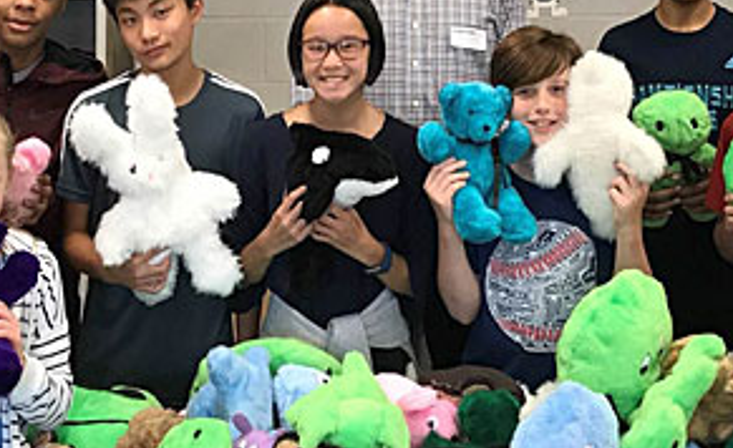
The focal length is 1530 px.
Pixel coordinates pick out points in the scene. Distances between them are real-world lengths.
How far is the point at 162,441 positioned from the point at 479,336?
0.70 meters

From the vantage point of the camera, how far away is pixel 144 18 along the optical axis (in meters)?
2.97

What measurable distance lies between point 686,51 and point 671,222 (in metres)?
0.37

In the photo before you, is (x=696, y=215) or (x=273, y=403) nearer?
(x=273, y=403)

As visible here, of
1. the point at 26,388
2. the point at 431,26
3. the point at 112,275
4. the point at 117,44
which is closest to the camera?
the point at 26,388

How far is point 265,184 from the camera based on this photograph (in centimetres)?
296

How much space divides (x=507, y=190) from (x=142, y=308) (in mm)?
737

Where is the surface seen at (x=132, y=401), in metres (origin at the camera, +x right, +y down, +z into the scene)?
(-0.43, 0.32, 2.77)

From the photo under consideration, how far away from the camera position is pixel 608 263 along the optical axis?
2.91m

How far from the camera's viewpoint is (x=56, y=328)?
8.48 feet

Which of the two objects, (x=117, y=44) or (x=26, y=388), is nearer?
(x=26, y=388)

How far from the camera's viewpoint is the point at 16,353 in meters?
2.38

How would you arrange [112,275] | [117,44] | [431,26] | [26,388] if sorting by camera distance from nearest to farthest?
[26,388] → [112,275] → [431,26] → [117,44]

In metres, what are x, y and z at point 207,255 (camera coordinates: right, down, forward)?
(-0.29, 0.06, 2.84)

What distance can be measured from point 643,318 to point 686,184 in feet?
2.01

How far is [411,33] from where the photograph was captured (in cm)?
347

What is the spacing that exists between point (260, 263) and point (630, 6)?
2.08 m

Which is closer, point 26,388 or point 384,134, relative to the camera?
point 26,388

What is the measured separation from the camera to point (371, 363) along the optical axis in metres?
2.94

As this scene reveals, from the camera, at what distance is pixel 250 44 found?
464 cm

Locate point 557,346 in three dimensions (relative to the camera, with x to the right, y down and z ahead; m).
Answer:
(0.34, 0.22, 2.76)

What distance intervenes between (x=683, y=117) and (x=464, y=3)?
683 millimetres

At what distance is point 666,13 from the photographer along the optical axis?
10.8 ft
